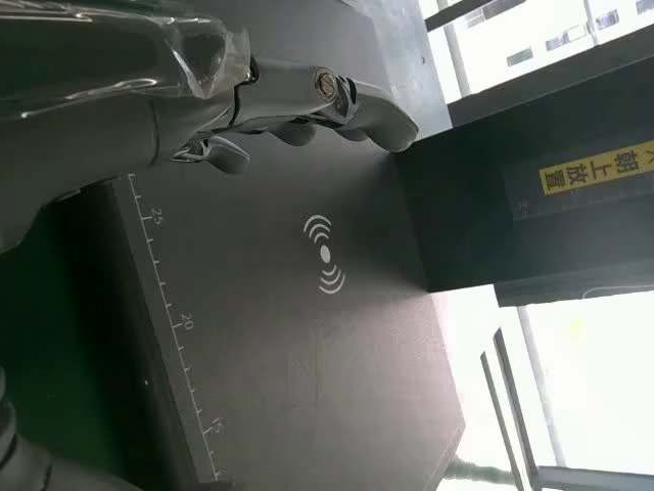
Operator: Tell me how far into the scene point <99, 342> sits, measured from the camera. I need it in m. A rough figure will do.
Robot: 0.18 m
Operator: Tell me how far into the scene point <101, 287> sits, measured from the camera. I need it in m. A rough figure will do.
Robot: 0.18 m
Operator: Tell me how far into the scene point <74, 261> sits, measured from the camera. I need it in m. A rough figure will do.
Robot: 0.18 m
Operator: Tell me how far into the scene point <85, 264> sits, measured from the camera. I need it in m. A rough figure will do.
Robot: 0.18 m
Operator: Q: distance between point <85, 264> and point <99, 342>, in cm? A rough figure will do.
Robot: 3 cm
